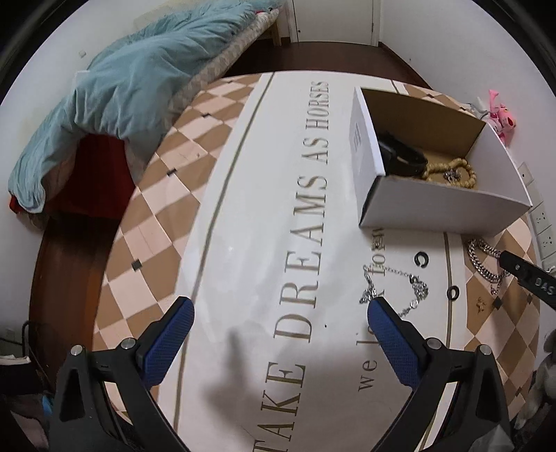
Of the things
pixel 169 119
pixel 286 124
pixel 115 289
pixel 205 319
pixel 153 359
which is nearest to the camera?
pixel 153 359

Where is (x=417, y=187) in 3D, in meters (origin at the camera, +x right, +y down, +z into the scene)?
(0.088, -0.031, 0.113)

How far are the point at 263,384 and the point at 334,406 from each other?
58 mm

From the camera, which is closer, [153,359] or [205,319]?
[153,359]

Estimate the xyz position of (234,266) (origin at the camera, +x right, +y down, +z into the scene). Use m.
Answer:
(-0.038, 0.026, 0.176)

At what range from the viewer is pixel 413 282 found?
0.493ft

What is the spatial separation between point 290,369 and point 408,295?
0.11 metres

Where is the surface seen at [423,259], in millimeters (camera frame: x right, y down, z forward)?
(127, 21, 156)

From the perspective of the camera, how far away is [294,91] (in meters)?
0.28

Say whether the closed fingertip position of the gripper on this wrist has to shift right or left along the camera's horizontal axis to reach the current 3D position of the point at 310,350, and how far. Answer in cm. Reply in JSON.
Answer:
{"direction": "right", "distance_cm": 2.4}

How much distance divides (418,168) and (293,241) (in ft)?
0.49

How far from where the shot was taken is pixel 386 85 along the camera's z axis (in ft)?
0.90

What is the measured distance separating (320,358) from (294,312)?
0.135 ft

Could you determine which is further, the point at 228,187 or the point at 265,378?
the point at 228,187

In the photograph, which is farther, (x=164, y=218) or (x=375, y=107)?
(x=164, y=218)

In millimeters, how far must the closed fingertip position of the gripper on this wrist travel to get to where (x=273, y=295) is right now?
35

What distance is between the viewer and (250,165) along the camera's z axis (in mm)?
221

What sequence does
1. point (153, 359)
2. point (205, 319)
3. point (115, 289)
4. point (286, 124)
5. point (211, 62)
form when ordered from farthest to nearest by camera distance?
point (211, 62)
point (286, 124)
point (115, 289)
point (205, 319)
point (153, 359)

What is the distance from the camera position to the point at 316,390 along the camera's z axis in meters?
0.13

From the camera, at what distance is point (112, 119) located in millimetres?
234

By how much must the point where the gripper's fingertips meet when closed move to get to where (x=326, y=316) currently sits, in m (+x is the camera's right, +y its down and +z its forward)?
(0.036, 0.026, 0.020)

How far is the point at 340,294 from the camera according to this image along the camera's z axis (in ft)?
0.51

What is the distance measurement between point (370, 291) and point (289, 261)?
7.0 centimetres

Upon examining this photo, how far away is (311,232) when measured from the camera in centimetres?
18.0

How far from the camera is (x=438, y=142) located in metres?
0.19

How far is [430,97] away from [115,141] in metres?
0.60

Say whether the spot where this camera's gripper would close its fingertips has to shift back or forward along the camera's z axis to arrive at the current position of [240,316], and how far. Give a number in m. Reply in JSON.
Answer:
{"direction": "forward", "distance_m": 0.028}
